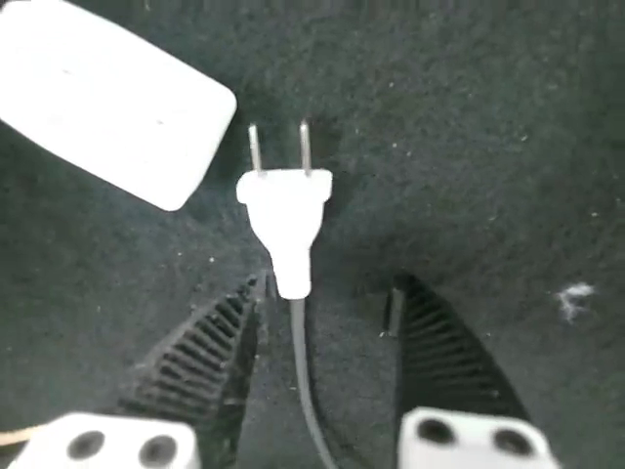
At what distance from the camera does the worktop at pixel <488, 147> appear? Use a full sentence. The worktop at pixel <488, 147> lies at roughly 116 mm from the camera.
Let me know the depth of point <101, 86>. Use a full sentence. The distance between the lens and point <101, 86> is 98 mm.
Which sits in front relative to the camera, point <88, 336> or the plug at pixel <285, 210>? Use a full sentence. The nearer to the camera, of point <88, 336> and the plug at pixel <285, 210>, is the plug at pixel <285, 210>.
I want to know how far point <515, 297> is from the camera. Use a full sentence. Point <515, 297> appears at a camera distance of 139 mm.
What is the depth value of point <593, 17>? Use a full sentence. The camera's distance to point <593, 17> comes out to 101 mm.
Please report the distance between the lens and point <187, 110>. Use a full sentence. The distance from the camera to point <187, 110> is 100 mm.
